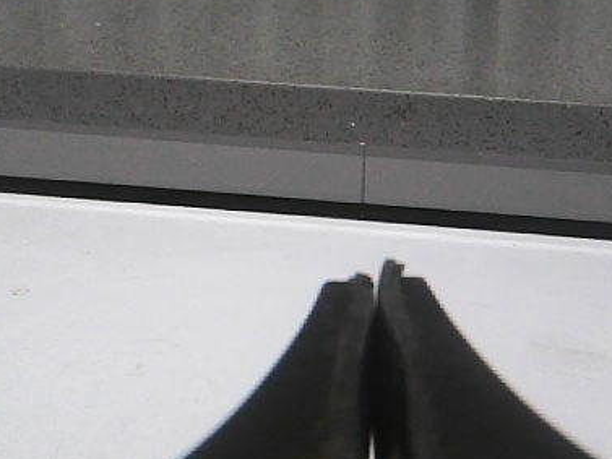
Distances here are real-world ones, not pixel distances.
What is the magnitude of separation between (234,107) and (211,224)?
0.081 metres

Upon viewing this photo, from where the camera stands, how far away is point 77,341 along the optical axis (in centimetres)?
43.6

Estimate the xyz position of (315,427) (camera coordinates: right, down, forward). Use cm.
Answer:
(0.1, 1.9, 8.1)

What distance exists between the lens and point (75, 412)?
0.389 meters

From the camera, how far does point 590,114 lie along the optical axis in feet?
1.579

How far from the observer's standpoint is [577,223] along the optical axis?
21.19 inches

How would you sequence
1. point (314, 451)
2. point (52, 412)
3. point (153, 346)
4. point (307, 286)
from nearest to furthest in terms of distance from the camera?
point (314, 451)
point (52, 412)
point (153, 346)
point (307, 286)

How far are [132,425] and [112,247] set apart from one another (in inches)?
6.48

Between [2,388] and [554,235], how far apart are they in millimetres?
342

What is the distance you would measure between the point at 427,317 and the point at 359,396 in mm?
19

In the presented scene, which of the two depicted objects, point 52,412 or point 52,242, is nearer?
point 52,412

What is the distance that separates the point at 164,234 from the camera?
0.534 m

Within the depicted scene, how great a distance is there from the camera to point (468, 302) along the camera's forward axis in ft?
1.517

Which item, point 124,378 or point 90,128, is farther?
point 90,128

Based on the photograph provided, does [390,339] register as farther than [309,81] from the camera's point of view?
No

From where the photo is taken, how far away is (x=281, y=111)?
0.519m

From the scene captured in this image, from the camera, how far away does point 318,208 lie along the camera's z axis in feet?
1.846

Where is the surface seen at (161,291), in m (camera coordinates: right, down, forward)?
(-0.083, 0.035, 0.475)

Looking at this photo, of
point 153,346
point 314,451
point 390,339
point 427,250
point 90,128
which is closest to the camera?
point 314,451

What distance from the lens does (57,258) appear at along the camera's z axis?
508mm

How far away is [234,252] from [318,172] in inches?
3.22

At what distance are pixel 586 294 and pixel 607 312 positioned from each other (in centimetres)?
2.0

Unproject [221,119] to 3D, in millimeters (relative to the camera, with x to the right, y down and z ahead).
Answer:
(-56, -73, 530)
